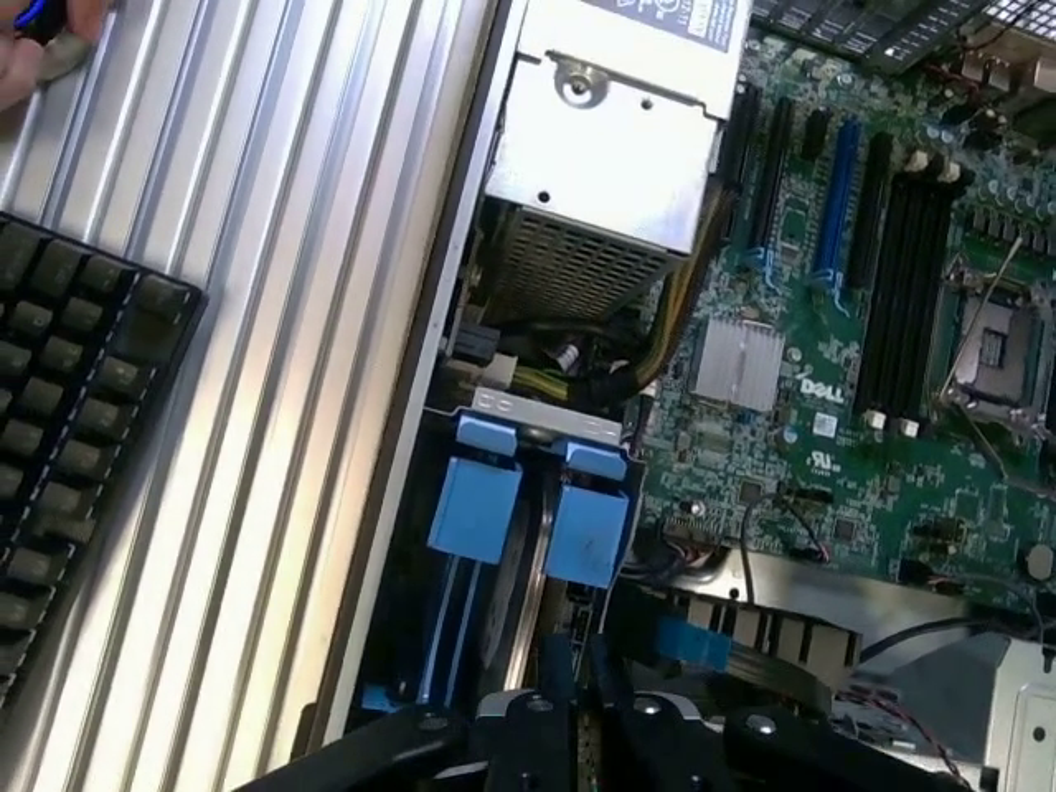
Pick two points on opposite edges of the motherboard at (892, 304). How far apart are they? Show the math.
True span ≈ 29.0 cm
Opposite edges: (835, 570), (943, 75)
Apparent span = √((943 - 835)² + (570 - 75)²) = 507 px
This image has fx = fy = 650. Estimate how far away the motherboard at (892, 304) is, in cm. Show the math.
Depth = focal length × true span / apparent span = 650 × 29.0 / 507 = 37.2 cm
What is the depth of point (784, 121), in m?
0.35
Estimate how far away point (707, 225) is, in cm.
25.5
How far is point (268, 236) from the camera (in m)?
0.33
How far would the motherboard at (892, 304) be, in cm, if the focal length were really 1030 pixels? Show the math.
Depth = focal length × true span / apparent span = 1030 × 29.0 / 507 = 58.9 cm
